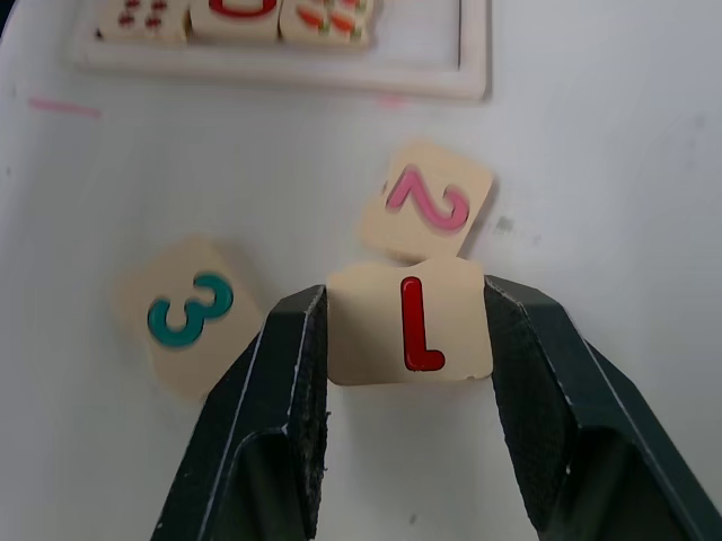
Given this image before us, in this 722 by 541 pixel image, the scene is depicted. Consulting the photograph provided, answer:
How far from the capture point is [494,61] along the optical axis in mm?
137

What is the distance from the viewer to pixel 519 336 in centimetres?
7.6

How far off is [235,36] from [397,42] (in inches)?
1.97

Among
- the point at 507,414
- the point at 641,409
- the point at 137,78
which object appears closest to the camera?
the point at 641,409

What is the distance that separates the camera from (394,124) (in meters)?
0.130

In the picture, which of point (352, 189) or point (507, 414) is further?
point (352, 189)

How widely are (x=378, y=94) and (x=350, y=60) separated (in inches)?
0.56

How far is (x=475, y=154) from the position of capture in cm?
12.7

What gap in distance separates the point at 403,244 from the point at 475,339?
0.035 m

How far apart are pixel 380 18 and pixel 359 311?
0.099 meters

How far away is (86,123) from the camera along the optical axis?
0.429 ft

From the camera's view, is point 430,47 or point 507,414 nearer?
point 507,414

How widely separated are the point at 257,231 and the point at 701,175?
0.126m

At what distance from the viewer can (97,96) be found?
5.24 inches

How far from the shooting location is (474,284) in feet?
0.318

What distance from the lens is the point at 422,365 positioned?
0.091 metres

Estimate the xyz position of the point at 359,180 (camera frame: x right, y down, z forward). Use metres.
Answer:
(-0.001, -0.024, 0.124)

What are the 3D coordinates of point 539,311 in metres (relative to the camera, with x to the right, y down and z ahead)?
(0.031, 0.008, 0.076)

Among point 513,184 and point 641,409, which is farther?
point 513,184

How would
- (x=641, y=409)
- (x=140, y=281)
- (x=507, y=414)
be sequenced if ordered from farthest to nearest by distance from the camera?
(x=140, y=281) → (x=507, y=414) → (x=641, y=409)

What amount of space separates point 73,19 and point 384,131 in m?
0.108

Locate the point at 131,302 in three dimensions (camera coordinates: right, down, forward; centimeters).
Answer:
(-5.8, 0.9, 11.1)

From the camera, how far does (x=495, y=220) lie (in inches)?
4.73
